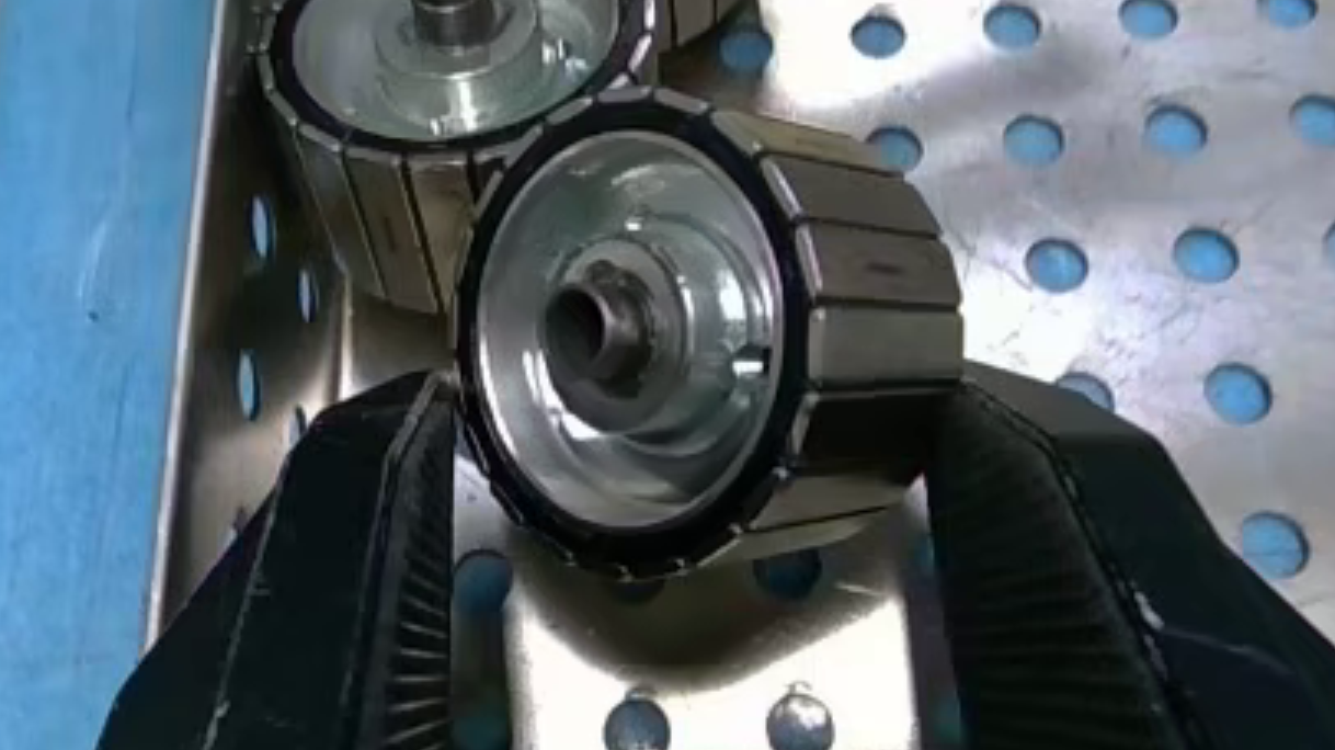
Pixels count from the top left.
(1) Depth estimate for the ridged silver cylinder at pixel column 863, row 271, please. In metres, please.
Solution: About 0.097 m.
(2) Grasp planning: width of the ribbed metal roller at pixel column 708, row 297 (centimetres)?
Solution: 4.0 cm, roughly.
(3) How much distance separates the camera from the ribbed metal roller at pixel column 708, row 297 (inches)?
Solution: Depth: 3.9 in.
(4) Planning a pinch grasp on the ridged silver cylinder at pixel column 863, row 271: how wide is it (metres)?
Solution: 0.040 m or so.
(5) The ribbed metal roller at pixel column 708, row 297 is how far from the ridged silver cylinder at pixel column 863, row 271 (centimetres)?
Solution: I'd say 1.2 cm.
